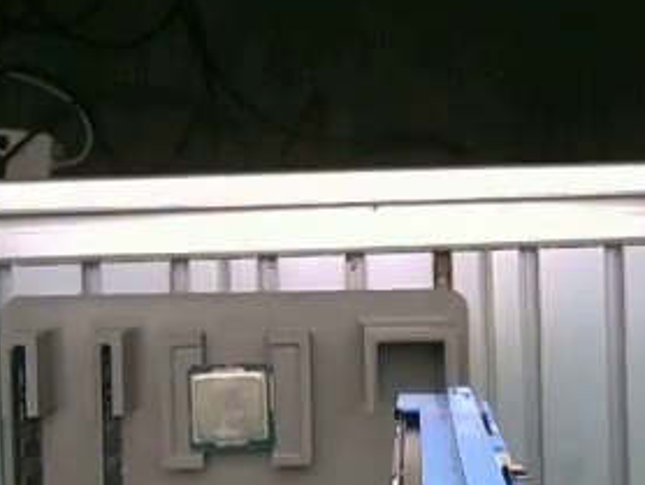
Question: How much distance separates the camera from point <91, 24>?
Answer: 126.9 centimeters

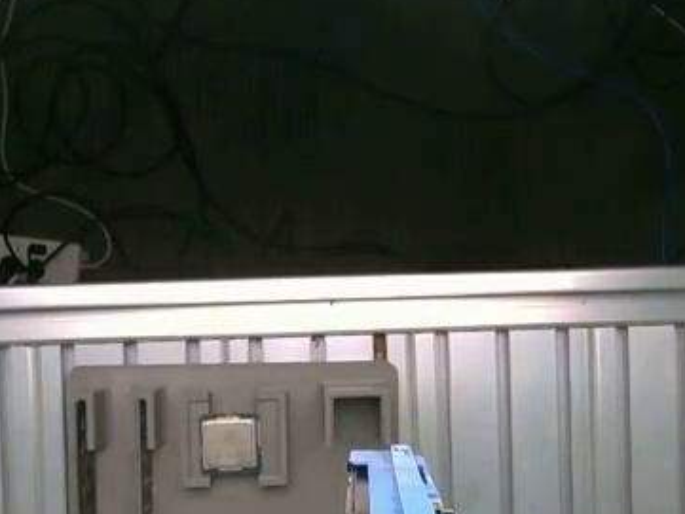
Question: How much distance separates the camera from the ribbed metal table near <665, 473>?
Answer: 47.5 centimeters

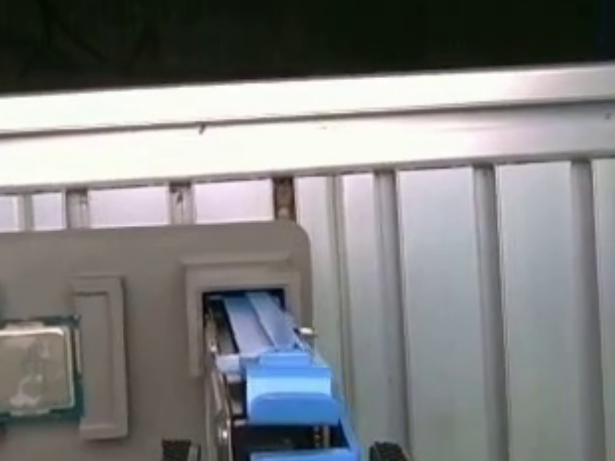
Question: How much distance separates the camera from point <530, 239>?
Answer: 32.2 centimeters

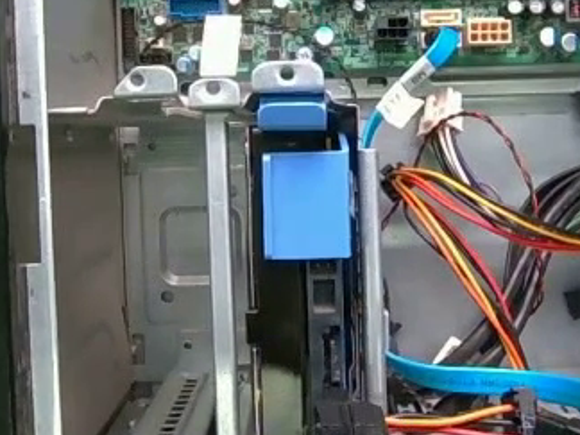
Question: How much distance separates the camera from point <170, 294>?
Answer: 33.4 centimeters

